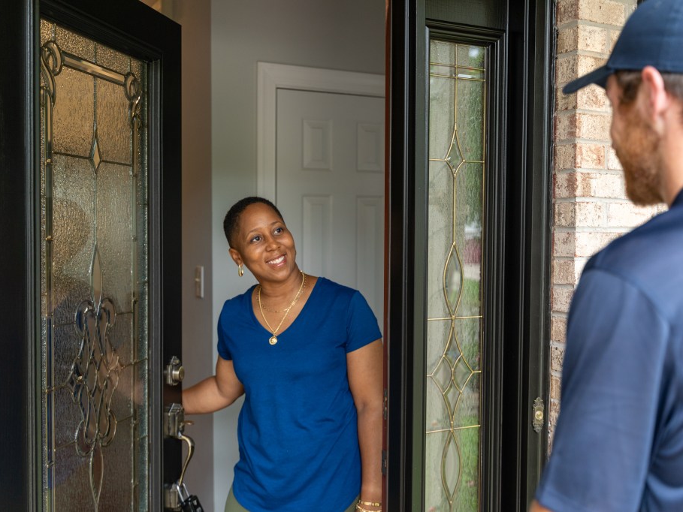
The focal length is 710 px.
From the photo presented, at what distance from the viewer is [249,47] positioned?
3.24m

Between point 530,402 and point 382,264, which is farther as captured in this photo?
point 382,264

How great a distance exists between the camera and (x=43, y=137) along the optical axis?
1.66 metres

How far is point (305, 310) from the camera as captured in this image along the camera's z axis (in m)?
2.33

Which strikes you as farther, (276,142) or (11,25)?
(276,142)

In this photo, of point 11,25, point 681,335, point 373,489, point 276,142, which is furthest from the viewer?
point 276,142

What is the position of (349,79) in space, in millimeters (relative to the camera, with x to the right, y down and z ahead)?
(37, -862, 3455)

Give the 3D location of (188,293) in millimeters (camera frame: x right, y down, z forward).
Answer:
(-741, 184, 3450)

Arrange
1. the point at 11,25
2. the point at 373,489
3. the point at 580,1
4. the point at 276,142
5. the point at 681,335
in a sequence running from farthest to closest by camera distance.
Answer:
the point at 276,142 → the point at 373,489 → the point at 580,1 → the point at 11,25 → the point at 681,335

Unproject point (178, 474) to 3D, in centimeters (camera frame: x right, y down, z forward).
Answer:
(-51, 68, 221)

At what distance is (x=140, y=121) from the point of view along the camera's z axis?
2.04m

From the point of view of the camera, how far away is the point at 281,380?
2269 mm

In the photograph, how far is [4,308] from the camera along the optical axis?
149cm

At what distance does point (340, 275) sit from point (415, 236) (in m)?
1.69

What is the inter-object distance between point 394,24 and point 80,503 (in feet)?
4.92

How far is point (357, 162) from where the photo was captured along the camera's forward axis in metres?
3.53

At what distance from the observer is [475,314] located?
2.04 metres

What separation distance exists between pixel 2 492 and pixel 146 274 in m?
0.74

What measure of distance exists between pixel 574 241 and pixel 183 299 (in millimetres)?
2135

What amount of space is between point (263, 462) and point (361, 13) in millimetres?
2233

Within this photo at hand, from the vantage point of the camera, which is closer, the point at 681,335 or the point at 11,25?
the point at 681,335

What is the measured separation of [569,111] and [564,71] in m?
0.12

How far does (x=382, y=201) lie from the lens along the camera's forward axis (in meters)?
3.68
